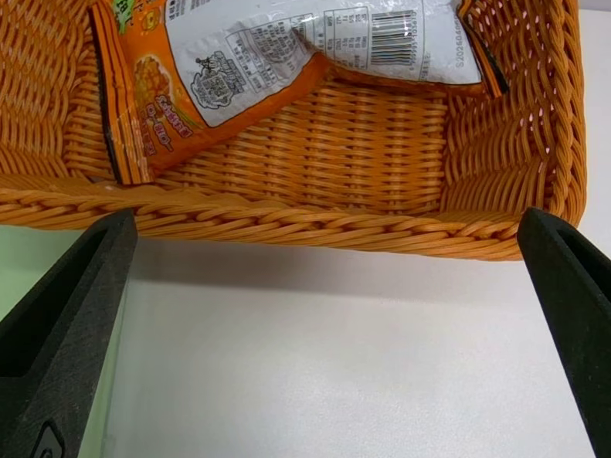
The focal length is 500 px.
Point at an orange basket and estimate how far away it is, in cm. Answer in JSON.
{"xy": [386, 170], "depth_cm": 29.0}
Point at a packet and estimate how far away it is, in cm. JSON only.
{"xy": [214, 52], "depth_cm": 23.4}
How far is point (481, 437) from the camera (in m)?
0.270
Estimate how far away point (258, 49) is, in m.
0.232
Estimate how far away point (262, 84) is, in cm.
24.9
